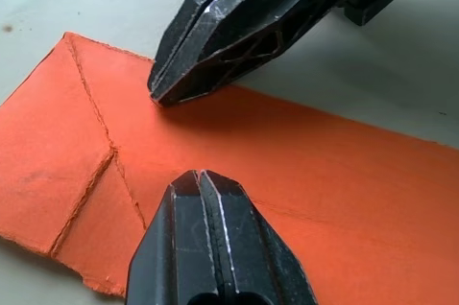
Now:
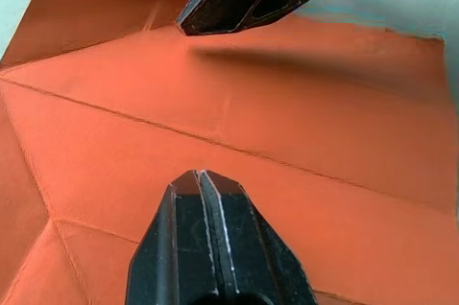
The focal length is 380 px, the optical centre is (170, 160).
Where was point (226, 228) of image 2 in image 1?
on the gripper
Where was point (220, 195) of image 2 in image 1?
on the gripper
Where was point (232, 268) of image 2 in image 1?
on the gripper
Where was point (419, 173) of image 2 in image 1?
out of view
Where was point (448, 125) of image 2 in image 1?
out of view
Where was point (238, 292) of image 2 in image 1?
on the gripper
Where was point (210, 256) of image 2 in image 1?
on the gripper
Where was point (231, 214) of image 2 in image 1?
on the gripper
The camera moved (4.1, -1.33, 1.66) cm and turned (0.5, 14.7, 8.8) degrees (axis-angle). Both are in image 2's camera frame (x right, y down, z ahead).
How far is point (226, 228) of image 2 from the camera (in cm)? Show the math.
Match in image 1: it moves with the camera, so can't triangulate
Depth by eye ≈ 6.6 cm
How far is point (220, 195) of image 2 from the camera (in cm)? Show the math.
Match in image 1: it moves with the camera, so can't triangulate
Depth by eye ≈ 7.5 cm
